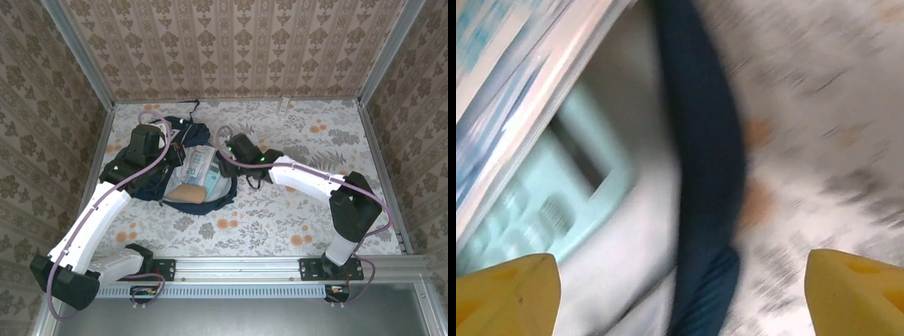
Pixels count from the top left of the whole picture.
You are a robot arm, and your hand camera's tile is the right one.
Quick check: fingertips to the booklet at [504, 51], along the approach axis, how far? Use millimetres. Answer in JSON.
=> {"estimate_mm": 101}
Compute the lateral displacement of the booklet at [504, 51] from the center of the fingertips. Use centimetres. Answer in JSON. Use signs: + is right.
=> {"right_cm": -7.7}
